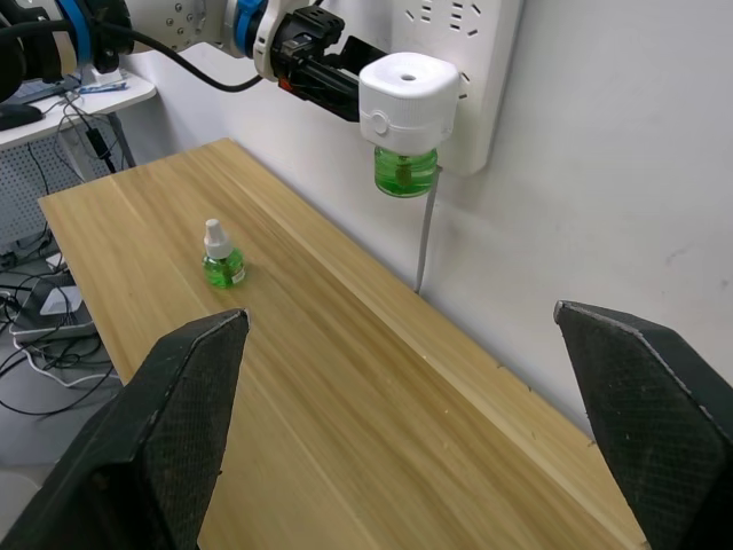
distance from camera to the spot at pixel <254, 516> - 32 cm
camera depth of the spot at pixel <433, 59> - 28 cm
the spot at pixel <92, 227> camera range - 55 cm
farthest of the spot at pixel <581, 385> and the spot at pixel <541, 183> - the spot at pixel <541, 183>
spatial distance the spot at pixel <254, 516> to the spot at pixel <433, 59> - 33 cm
